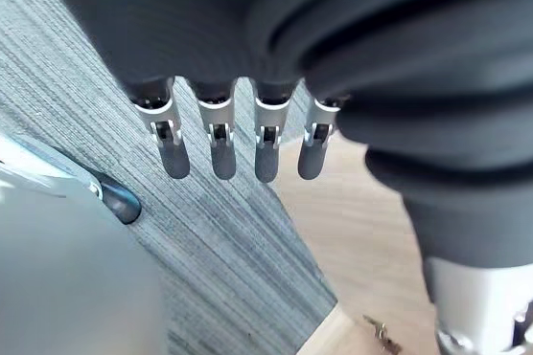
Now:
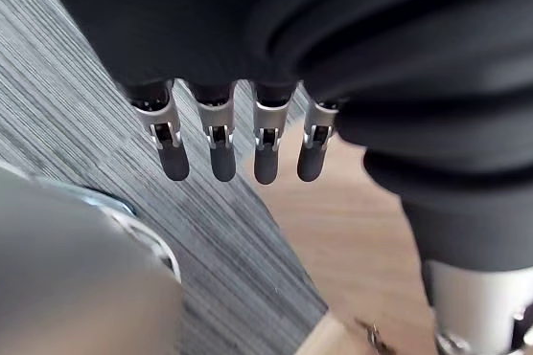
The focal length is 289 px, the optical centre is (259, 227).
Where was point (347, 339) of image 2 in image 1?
[354, 331]
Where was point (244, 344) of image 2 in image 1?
[258, 334]
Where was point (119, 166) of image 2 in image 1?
[139, 163]
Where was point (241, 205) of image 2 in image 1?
[257, 200]
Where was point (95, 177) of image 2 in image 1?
[117, 173]
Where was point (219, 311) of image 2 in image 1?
[234, 303]
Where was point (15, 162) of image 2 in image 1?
[39, 159]
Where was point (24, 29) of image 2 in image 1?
[43, 21]
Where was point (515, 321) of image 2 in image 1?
on the gripper
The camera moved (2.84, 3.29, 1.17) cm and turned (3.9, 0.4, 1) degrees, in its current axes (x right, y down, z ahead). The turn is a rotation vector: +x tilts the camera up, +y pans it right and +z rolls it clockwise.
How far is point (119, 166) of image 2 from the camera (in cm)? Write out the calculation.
In image 1: (139, 163)
Lens distortion: small
Without the rotation = (139, 163) rotated by (-3.9, -0.4, -1) degrees = (137, 185)
Disparity in y = 185 - 166 = 19 px
Pixels from centre = 185 - 227 = -42 px
Depth = (focal length * move down - pixels from centre * move ahead) / disparity = (289 * 3.29 - (-42) * 1.17) / 19 = (950.81 - (-49.14)) / 19 = 999.95 / 19 = 52.6 cm
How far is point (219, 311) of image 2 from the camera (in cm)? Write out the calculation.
In image 1: (234, 303)
Lens distortion: small
Without the rotation = (234, 303) rotated by (-3.9, -0.4, -1) degrees = (233, 325)
Disparity in x = 233 - 219 = 14 px
Pixels from centre = 233 - 259 = -26 px
Depth = (focal length * move right - pixels from centre * move ahead) / disparity = (289 * 2.84 - (-26) * 1.17) / 14 = (820.76 - (-30.42)) / 14 = 851.18 / 14 = 60.8 cm
